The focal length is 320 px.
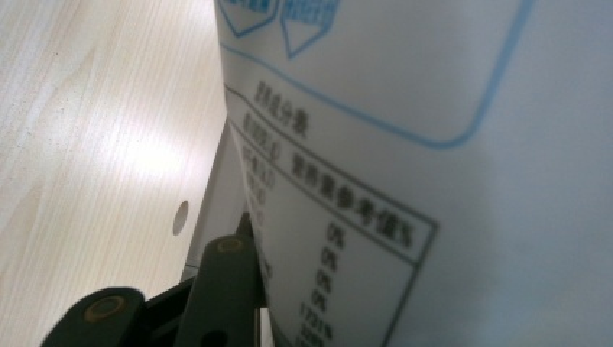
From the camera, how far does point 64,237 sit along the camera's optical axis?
0.207m

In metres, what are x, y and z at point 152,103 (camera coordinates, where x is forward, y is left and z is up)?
(0.282, 0.138, 0.063)

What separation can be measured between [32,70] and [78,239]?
12.2 cm

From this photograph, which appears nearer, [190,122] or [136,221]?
[136,221]

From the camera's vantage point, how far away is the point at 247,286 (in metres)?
0.072

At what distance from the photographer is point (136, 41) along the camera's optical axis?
0.771ft

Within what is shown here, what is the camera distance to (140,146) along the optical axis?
28.1 cm

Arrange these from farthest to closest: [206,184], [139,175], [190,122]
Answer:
[206,184] → [190,122] → [139,175]

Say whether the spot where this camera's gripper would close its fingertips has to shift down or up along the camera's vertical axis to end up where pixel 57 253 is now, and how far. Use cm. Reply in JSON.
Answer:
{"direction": "down", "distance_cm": 4.6}

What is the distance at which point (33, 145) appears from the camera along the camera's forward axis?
0.165 m

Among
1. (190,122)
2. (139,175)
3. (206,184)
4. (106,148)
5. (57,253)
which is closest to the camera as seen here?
(57,253)

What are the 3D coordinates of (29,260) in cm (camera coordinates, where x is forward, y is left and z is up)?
(18.2, 16.1, -5.1)

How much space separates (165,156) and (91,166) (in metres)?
0.125

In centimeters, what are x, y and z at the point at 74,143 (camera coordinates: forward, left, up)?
(19.5, 14.5, 1.8)

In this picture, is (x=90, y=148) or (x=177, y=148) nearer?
(x=90, y=148)

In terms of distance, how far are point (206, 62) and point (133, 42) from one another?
165 millimetres

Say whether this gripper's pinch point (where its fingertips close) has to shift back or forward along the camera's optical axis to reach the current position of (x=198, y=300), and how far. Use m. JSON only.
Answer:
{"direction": "back", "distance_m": 0.046}

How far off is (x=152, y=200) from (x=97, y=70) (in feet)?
0.547

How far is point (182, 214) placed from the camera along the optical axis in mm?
446

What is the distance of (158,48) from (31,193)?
0.155 metres

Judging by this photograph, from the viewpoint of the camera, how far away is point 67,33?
0.170 metres

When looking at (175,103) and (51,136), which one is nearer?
(51,136)

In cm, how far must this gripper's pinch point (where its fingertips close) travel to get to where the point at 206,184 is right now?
45.8

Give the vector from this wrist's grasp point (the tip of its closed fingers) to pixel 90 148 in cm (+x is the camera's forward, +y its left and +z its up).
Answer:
(9.9, 15.5, 2.4)

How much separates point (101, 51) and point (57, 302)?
17.4cm

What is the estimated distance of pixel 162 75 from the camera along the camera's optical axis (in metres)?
0.291

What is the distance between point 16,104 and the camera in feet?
0.494
